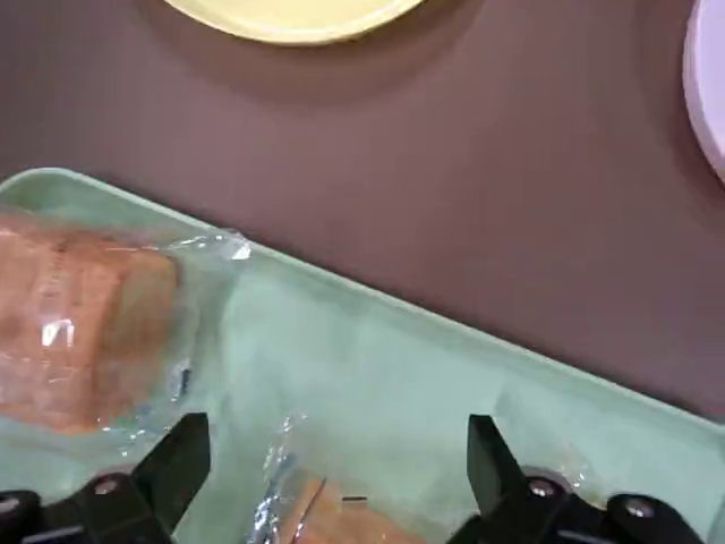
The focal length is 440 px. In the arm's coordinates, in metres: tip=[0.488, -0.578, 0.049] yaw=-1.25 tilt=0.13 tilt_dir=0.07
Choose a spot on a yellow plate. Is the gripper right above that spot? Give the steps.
Yellow plate: at (275, 22)
Going straight down, the gripper lands at: (345, 386)
Offset right in the image ≈ -0.031 m
Offset up in the image ≈ 0.165 m
Image right, in the arm's axes = (cos(yaw), sin(yaw)) = (cos(-1.25), sin(-1.25)) = (0.315, -0.949)
Image up, in the arm's axes = (-sin(yaw), cos(yaw)) = (0.949, 0.315)
Move = offset right * image right + offset up * image up = -0.031 * (0.315, -0.949) + 0.165 * (0.949, 0.315) = (0.147, 0.081) m
Target = tip + move = (0.488, -0.578) + (0.147, 0.081) = (0.635, -0.497) m
Distance to move = sqrt(0.147^2 + 0.081^2) = 0.168 m
Lined up (within 0.02 m)? 0.168 >= 0.02, so no
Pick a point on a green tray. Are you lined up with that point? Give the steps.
Green tray: at (386, 376)
Going straight down, the gripper lands at: (345, 386)
Offset right in the image ≈ 0.020 m
Offset up in the image ≈ 0.004 m
Image right, in the arm's axes = (cos(yaw), sin(yaw)) = (cos(-1.25), sin(-1.25)) = (0.315, -0.949)
Image up, in the arm's axes = (-sin(yaw), cos(yaw)) = (0.949, 0.315)
Move = offset right * image right + offset up * image up = 0.020 * (0.315, -0.949) + 0.004 * (0.949, 0.315) = (0.010, -0.018) m
Target = tip + move = (0.488, -0.578) + (0.010, -0.018) = (0.498, -0.596) m
Distance to move = sqrt(0.010^2 + (-0.018)^2) = 0.021 m
Lined up (within 0.02 m)? 0.021 >= 0.02, so no
